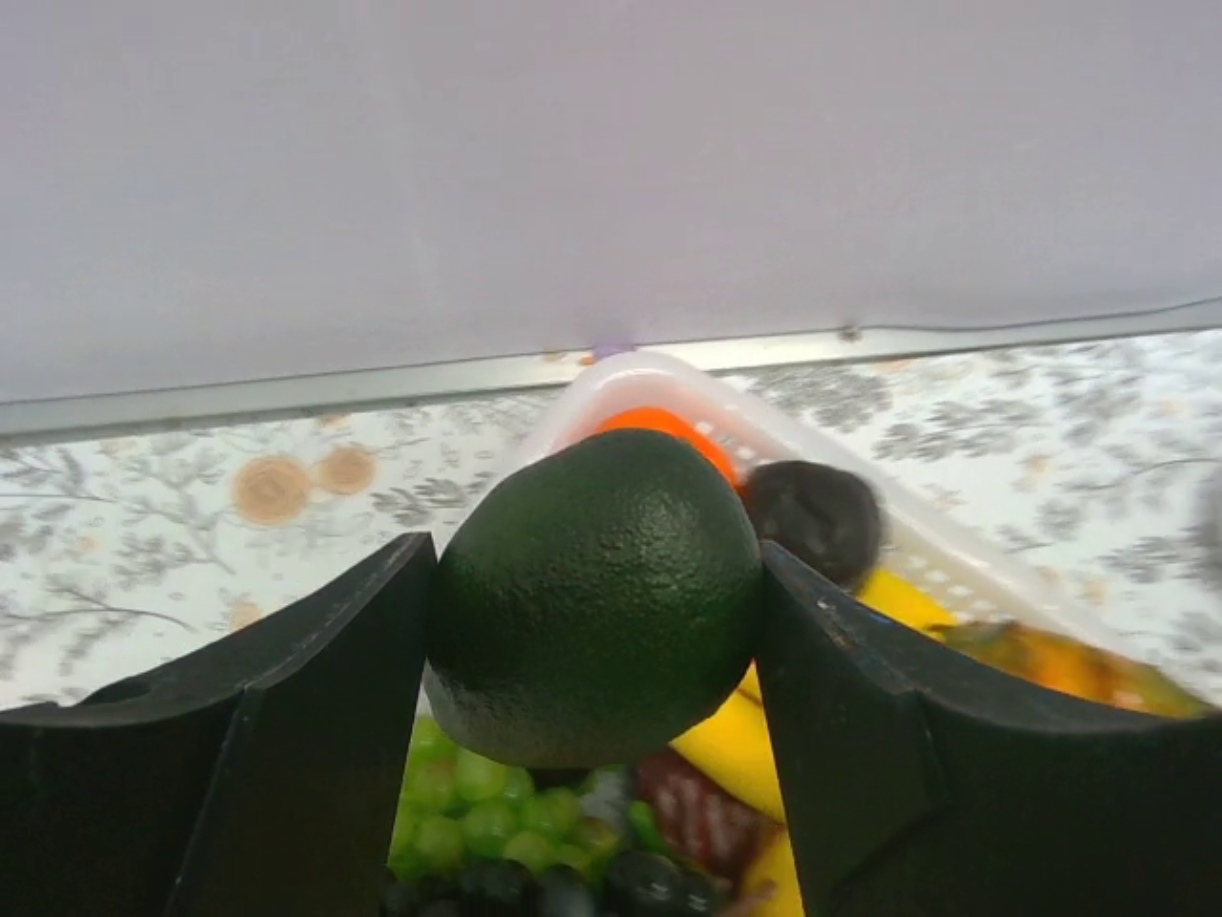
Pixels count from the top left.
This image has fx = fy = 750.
1. is the dark green round fruit seen at (596, 597) narrow enough for a gripper opening of 0.1 m?
Yes.
2. Which horizontal direction in the frame leads the white basket seen at (940, 554) to the dark green round fruit seen at (596, 597)?
Left.
3. In comparison to the white basket seen at (940, 554), how is the dark green round fruit seen at (596, 597) placed relative to the camera: farther or closer?
Closer.
